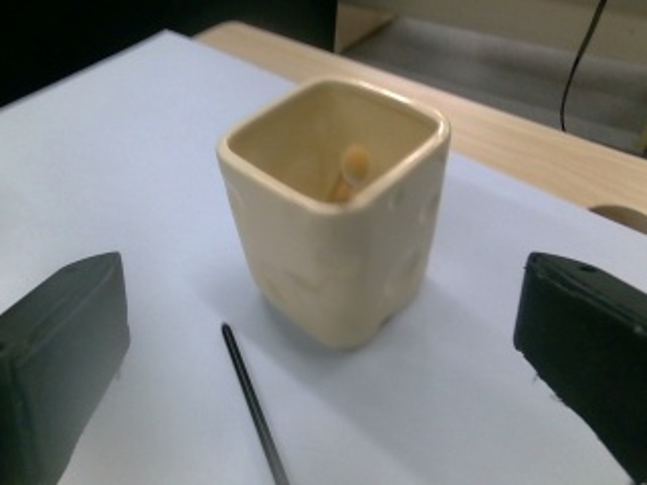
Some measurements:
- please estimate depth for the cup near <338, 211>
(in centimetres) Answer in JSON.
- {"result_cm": 16.0}
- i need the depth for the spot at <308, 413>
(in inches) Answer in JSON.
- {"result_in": 8.7}
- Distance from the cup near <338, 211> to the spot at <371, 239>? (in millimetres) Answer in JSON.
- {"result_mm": 24}
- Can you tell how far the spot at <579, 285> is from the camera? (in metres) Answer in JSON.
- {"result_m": 0.080}
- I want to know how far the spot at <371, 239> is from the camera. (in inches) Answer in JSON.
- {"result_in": 7.0}
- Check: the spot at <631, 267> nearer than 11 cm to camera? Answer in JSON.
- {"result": false}
